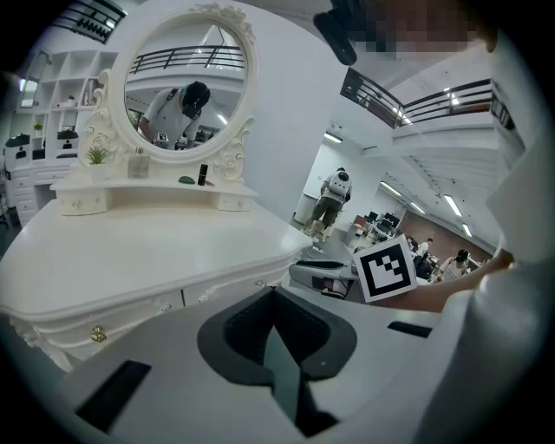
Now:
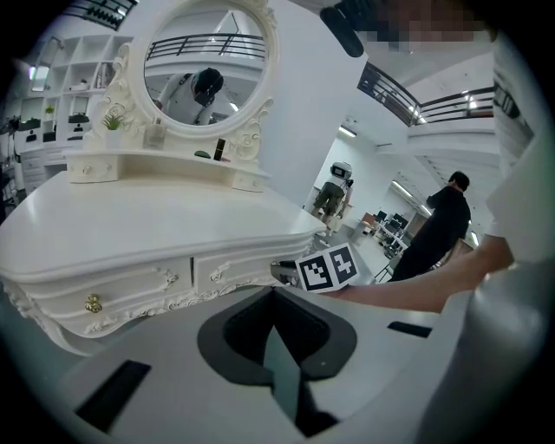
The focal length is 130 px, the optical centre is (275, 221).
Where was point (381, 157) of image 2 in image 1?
[367, 160]
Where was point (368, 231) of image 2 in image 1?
[360, 233]
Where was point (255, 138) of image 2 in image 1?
[238, 157]
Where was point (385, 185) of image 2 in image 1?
[374, 186]
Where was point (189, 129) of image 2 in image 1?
[172, 155]
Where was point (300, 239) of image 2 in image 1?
[286, 259]
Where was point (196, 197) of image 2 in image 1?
[183, 225]
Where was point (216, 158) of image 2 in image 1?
[200, 183]
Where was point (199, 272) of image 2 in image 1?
[189, 299]
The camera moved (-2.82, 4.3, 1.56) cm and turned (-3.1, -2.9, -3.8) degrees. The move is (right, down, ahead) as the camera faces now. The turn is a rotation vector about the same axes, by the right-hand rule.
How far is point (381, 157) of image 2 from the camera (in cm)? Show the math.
Same point in image 1: (367, 160)
Lens distortion: too large to triangulate
Depth ≈ 279.1 cm
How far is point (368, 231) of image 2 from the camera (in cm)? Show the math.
Same point in image 1: (360, 233)
Lens distortion: too large to triangulate
Depth ≈ 334.6 cm
